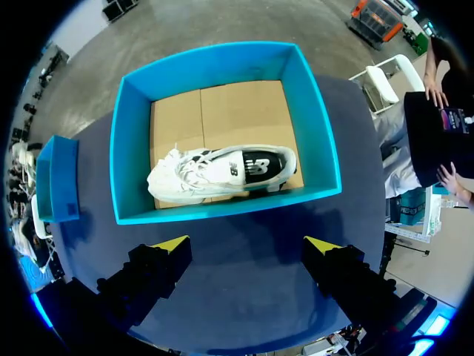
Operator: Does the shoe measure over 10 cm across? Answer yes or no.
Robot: No
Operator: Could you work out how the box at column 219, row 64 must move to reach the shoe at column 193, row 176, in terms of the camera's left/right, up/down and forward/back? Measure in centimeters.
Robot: Left: 2.9 cm, down: 24.0 cm, back: 1.4 cm
